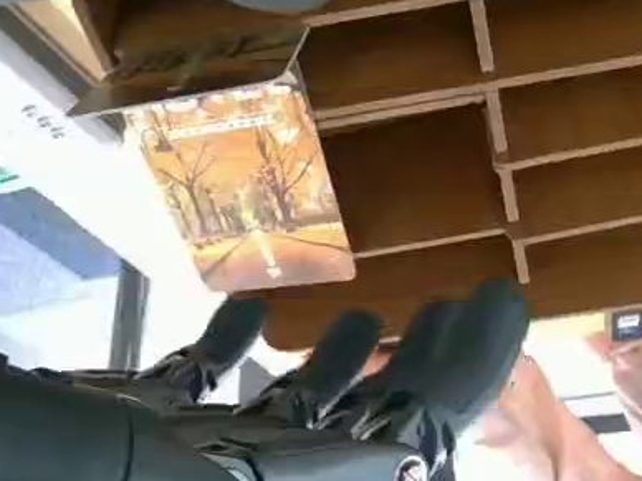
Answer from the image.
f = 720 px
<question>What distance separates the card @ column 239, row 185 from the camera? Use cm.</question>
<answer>~21.8 cm</answer>
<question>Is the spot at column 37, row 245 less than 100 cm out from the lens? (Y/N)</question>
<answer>N</answer>
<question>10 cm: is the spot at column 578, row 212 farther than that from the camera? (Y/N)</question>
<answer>Y</answer>
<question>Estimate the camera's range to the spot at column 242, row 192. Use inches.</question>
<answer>~8.6 in</answer>
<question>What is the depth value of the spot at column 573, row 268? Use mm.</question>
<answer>~233 mm</answer>
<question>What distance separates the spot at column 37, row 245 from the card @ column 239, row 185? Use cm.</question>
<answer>~181.9 cm</answer>
